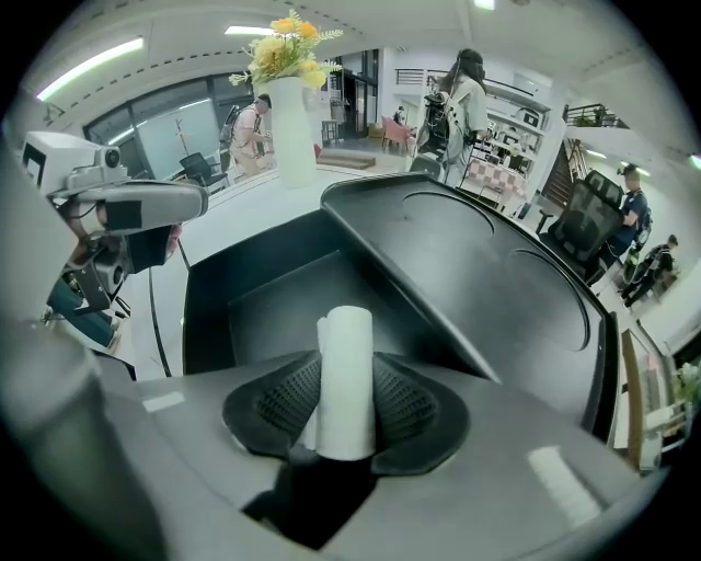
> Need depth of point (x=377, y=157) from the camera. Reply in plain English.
In this image, the depth of point (x=377, y=157) is roughly 3500mm.
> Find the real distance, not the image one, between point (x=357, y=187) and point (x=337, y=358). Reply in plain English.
Measured point to point, point (x=357, y=187) and point (x=337, y=358) are 139mm apart.
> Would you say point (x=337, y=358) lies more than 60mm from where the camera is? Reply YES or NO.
YES
